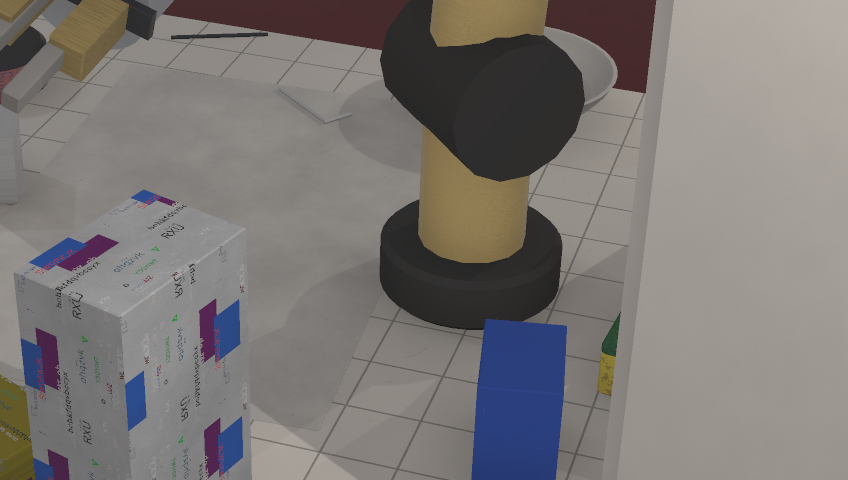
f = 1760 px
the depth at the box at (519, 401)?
Close to 90.0 centimetres.

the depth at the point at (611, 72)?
Close to 128.4 centimetres.

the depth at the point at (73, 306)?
Close to 77.7 centimetres.

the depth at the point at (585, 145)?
Close to 125.6 centimetres.

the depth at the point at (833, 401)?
Close to 71.2 centimetres.

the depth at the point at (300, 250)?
Close to 112.4 centimetres.

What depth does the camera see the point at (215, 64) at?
Its depth is about 134.5 centimetres.

